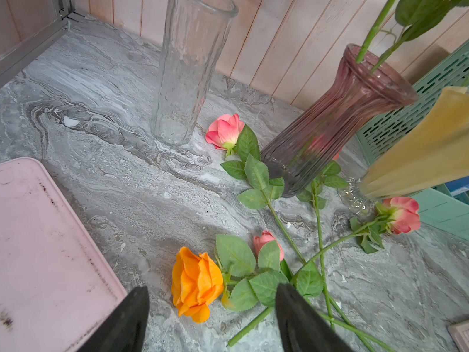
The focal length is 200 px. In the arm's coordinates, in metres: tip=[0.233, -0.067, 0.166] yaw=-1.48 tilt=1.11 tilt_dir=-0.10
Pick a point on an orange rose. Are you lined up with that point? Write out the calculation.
Orange rose: at (197, 283)
Spot straight below the gripper: (163, 310)
Gap right in the image ~ 0.023 m
Gap up in the image ~ 0.020 m
Image right, in the arm's axes = (cos(yaw), sin(yaw)) = (cos(-1.48), sin(-1.48)) = (0.091, -0.996)
Image up, in the arm's axes = (-sin(yaw), cos(yaw)) = (0.996, 0.091)
Move = gap right * image right + gap up * image up = 0.023 * (0.091, -0.996) + 0.020 * (0.996, 0.091) = (0.022, -0.021) m
Goal = tip + move = (0.233, -0.067) + (0.022, -0.021) = (0.255, -0.088) m
Distance to move = sqrt(0.022**2 + (-0.021)**2) = 0.030 m
Lined up (within 0.02 m)? 0.030 >= 0.02, so no
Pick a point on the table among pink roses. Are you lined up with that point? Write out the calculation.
Table among pink roses: at (129, 199)
Spot straight below the gripper: (163, 310)
Gap right in the image ~ -0.061 m
Gap up in the image ~ 0.119 m
Image right, in the arm's axes = (cos(yaw), sin(yaw)) = (cos(-1.48), sin(-1.48)) = (0.091, -0.996)
Image up, in the arm's axes = (-sin(yaw), cos(yaw)) = (0.996, 0.091)
Move = gap right * image right + gap up * image up = -0.061 * (0.091, -0.996) + 0.119 * (0.996, 0.091) = (0.113, 0.072) m
Goal = tip + move = (0.233, -0.067) + (0.113, 0.072) = (0.346, 0.005) m
Distance to move = sqrt(0.113**2 + 0.072**2) = 0.134 m
Lined up (within 0.02 m)? 0.134 >= 0.02, so no
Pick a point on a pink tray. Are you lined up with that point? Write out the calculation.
Pink tray: at (12, 243)
Spot straight below the gripper: (163, 310)
Gap right in the image ~ -0.148 m
Gap up in the image ~ 0.047 m
Image right, in the arm's axes = (cos(yaw), sin(yaw)) = (cos(-1.48), sin(-1.48)) = (0.091, -0.996)
Image up, in the arm's axes = (-sin(yaw), cos(yaw)) = (0.996, 0.091)
Move = gap right * image right + gap up * image up = -0.148 * (0.091, -0.996) + 0.047 * (0.996, 0.091) = (0.033, 0.152) m
Goal = tip + move = (0.233, -0.067) + (0.033, 0.152) = (0.266, 0.085) m
Distance to move = sqrt(0.033**2 + 0.152**2) = 0.156 m
Lined up (within 0.02 m)? 0.156 >= 0.02, so no
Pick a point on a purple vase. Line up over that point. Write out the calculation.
Purple vase: at (331, 121)
Spot straight below the gripper: (163, 310)
Gap right in the image ~ 0.169 m
Gap up in the image ~ 0.190 m
Image right, in the arm's axes = (cos(yaw), sin(yaw)) = (cos(-1.48), sin(-1.48)) = (0.091, -0.996)
Image up, in the arm's axes = (-sin(yaw), cos(yaw)) = (0.996, 0.091)
Move = gap right * image right + gap up * image up = 0.169 * (0.091, -0.996) + 0.190 * (0.996, 0.091) = (0.205, -0.151) m
Goal = tip + move = (0.233, -0.067) + (0.205, -0.151) = (0.438, -0.218) m
Distance to move = sqrt(0.205**2 + (-0.151)**2) = 0.255 m
Lined up before moving (within 0.02 m)? 0.255 >= 0.02, so no
